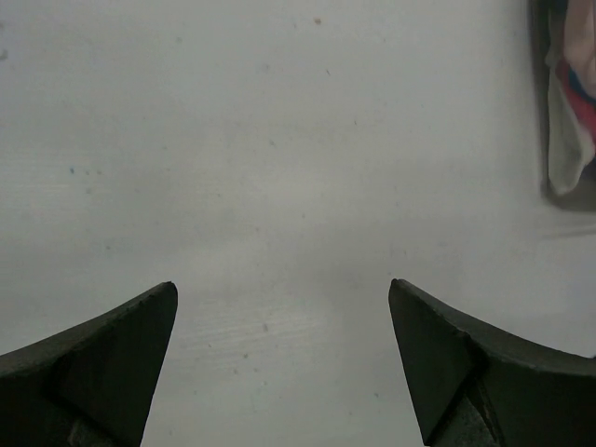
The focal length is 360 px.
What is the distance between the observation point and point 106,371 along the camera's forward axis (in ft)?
0.30

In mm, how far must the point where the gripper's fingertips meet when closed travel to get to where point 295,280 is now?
185

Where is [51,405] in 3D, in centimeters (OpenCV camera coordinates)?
(-5.1, 3.6, 7.2)

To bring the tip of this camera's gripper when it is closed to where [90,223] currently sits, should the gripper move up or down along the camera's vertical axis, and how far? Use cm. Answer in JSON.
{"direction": "up", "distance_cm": 2.7}

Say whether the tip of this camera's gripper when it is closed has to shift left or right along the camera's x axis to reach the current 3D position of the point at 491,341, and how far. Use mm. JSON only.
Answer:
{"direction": "right", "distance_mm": 52}

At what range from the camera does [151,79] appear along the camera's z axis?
29.0 cm

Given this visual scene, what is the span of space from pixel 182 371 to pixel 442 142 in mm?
337

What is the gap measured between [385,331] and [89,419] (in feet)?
1.03

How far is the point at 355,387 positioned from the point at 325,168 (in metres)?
0.21

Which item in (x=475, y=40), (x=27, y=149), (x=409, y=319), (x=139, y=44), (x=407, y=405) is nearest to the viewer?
(x=409, y=319)

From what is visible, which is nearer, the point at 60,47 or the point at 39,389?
the point at 39,389

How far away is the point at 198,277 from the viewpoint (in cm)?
30.3

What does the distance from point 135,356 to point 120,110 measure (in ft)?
0.78

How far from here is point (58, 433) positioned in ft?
0.24

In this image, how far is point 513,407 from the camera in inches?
2.59

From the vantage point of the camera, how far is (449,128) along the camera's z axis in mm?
391

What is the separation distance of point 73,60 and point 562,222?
542 millimetres

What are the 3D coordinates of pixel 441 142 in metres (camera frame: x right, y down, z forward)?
(0.148, -0.090, 0.387)

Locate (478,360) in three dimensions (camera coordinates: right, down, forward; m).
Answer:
(0.038, 0.029, 0.078)

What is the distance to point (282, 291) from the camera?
327 mm

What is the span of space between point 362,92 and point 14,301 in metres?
0.34

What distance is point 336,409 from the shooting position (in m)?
0.34

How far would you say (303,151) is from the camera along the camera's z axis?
0.33 meters

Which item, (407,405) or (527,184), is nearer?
(407,405)

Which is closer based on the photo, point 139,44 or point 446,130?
point 139,44

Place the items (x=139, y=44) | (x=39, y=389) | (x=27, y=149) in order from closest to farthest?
(x=39, y=389) → (x=27, y=149) → (x=139, y=44)

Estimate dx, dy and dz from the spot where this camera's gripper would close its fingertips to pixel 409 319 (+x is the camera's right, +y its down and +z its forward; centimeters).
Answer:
(4.5, 0.8, -2.3)
